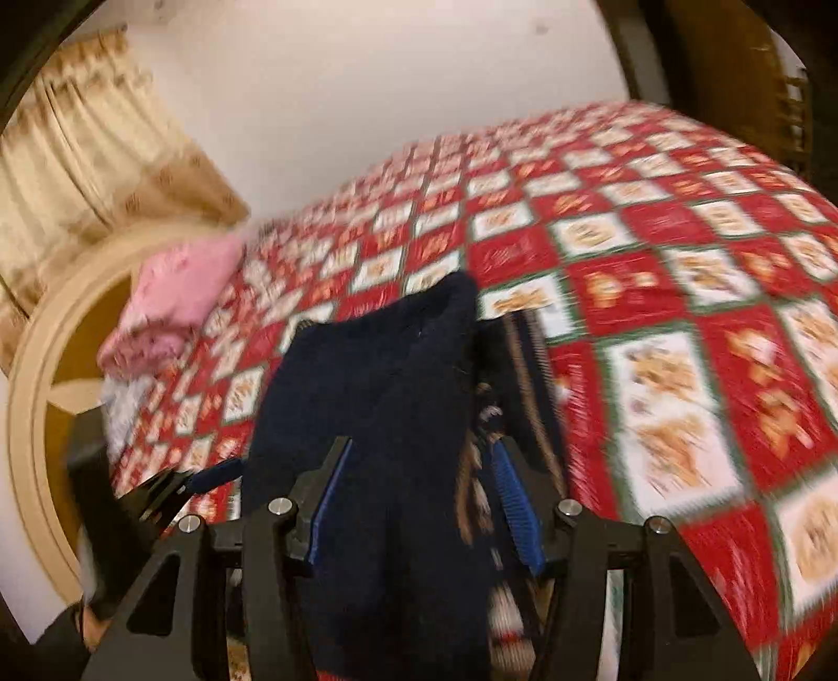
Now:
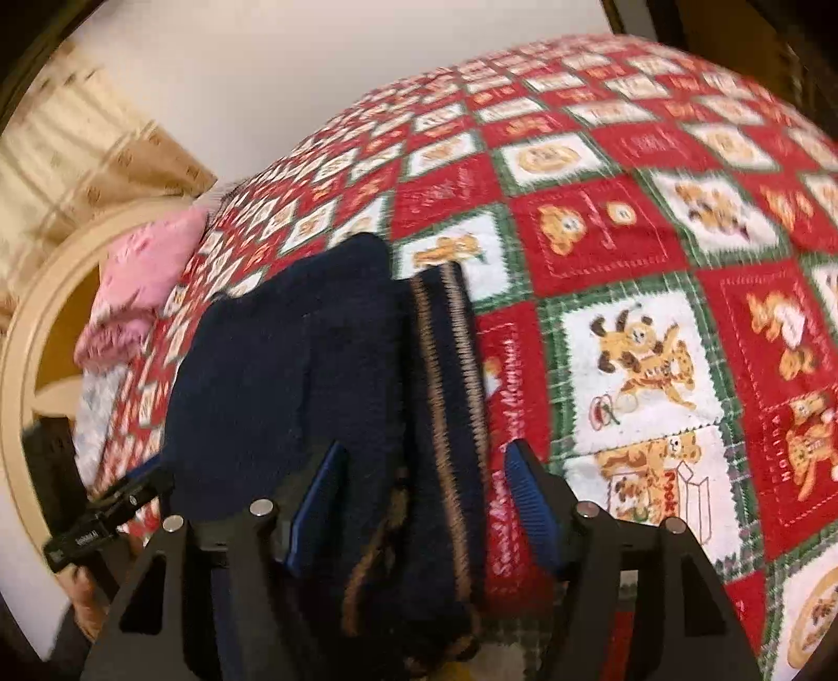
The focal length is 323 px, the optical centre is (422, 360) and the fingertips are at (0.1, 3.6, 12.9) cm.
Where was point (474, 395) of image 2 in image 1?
[556, 399]
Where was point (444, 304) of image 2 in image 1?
[528, 338]
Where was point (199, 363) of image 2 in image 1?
[293, 378]
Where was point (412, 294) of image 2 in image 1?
[503, 330]
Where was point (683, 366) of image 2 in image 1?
[689, 379]
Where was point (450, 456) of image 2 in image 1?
[533, 443]
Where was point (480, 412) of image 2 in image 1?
[560, 409]
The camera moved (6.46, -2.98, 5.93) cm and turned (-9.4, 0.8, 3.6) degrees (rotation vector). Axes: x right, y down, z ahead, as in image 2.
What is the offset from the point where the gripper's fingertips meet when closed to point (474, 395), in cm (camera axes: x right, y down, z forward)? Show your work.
In image 1: (556, 399)
Lens distortion: too large to triangulate
Depth by eye ≈ 14.5 cm
Right of the camera = (x - centre x) * depth / focal length = (474 - 422) * 14.5 / 323 = 2.3 cm
Down from the camera = (y - centre y) * depth / focal length = (395 - 360) * 14.5 / 323 = 1.6 cm
Offset = (right, down, depth) - fingertips = (2.3, 1.6, 14.5) - (0.1, 3.6, 12.9) = (2.2, -2.0, 1.6) cm
Would the fingertips close on that exact spot? no
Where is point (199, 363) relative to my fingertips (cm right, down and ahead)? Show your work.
In image 1: (293, 378)
Lens distortion: too large to triangulate
Depth by eye ≈ 21.1 cm
Right of the camera ≈ -17.7 cm
Down from the camera ≈ 0.2 cm
Offset = (right, down, depth) - fingertips = (-17.7, 0.2, 21.1) - (0.1, 3.6, 12.9) = (-17.8, -3.4, 8.2) cm
Would the fingertips close on that exact spot? no
